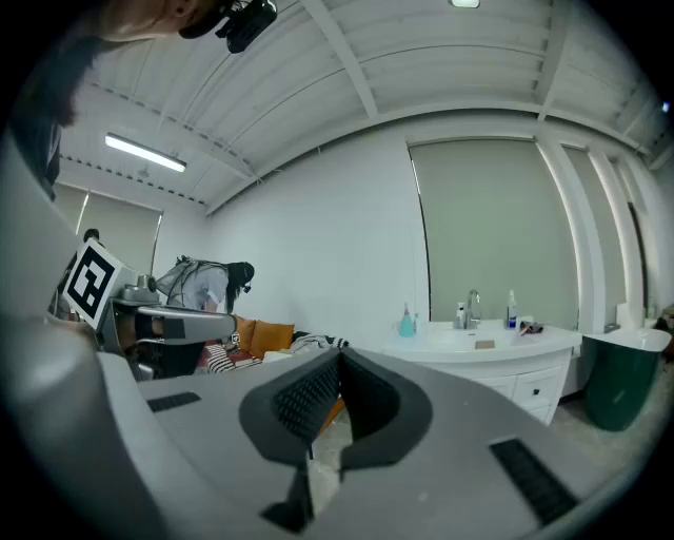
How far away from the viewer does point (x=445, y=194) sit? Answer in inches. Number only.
47.0
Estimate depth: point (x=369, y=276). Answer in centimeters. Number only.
125.0
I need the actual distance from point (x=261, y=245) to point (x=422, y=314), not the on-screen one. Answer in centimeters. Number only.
194.2
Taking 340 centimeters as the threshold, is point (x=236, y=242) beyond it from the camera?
no
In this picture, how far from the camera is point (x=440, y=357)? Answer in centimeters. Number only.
54.6
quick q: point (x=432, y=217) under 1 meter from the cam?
no
